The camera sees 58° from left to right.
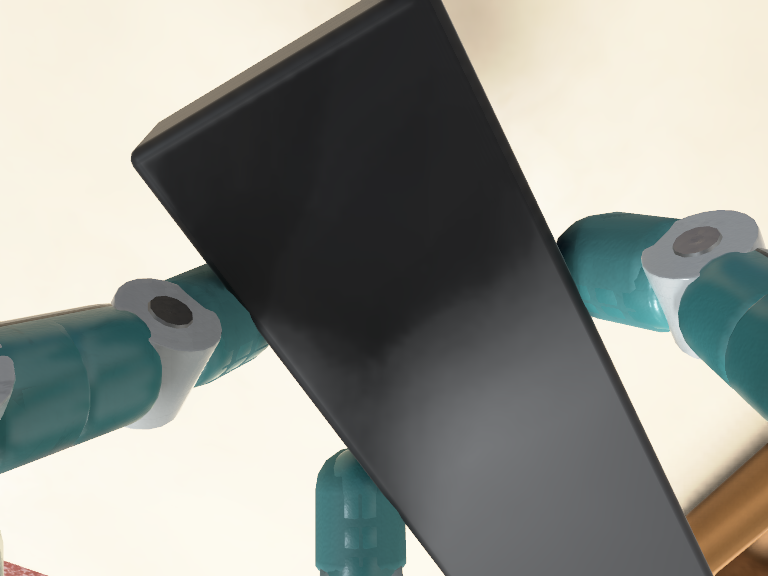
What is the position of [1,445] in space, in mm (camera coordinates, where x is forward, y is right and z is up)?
(76, -42, -17)

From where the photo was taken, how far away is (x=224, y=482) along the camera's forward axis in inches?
16.85

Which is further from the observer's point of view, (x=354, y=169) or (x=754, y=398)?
(x=354, y=169)

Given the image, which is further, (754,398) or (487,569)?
(487,569)

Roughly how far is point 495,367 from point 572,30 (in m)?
0.225

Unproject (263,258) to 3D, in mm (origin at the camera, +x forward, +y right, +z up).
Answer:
(108, -19, 5)

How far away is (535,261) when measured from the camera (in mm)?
111

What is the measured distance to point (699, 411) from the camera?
401mm

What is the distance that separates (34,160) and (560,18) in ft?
0.812

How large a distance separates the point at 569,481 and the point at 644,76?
9.12 inches

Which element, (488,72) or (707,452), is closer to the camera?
(488,72)

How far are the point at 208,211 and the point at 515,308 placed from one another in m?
0.052

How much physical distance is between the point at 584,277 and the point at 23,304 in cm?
33.6

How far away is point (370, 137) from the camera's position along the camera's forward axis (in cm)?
10.0

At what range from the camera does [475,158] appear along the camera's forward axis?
10.2 centimetres

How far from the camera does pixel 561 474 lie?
0.436 ft

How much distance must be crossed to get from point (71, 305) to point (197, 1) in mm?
172

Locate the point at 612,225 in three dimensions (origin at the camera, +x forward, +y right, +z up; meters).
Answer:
(0.113, 0.037, 0.010)

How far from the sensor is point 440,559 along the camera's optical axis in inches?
5.60

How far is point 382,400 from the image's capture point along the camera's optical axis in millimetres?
122

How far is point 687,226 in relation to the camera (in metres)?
0.104

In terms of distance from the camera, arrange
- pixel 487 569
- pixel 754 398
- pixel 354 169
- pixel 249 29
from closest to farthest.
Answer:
pixel 754 398 < pixel 354 169 < pixel 487 569 < pixel 249 29

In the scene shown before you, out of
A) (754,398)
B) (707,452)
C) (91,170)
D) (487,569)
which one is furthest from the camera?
(707,452)
